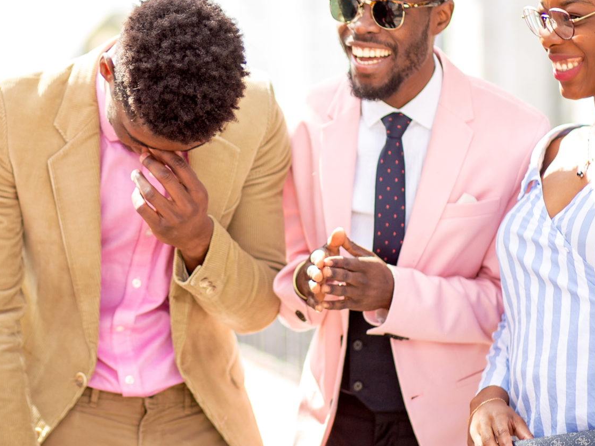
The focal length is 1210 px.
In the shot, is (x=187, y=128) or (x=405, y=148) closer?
(x=187, y=128)

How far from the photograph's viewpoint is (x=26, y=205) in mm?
2763

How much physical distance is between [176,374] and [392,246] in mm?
616

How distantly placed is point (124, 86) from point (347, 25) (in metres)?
0.69

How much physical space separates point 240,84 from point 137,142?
0.26 metres

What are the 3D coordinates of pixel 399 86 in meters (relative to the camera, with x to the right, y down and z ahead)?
(0.25, -0.34, 3.01)

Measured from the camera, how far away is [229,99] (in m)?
2.55

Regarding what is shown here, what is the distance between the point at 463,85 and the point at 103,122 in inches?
35.8

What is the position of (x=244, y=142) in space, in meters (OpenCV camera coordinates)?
(-0.13, -0.19, 2.88)

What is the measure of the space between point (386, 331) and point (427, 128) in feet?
1.82

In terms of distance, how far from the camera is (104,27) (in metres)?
12.1

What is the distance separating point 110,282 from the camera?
9.34 feet

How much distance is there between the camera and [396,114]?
3071mm

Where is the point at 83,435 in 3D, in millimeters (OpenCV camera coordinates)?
(-493, 489, 2789)

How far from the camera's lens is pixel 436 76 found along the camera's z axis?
3103 millimetres

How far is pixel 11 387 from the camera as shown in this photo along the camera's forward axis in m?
2.70

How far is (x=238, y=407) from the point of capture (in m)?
2.93

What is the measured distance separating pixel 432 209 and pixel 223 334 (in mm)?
587

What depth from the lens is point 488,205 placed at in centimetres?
297
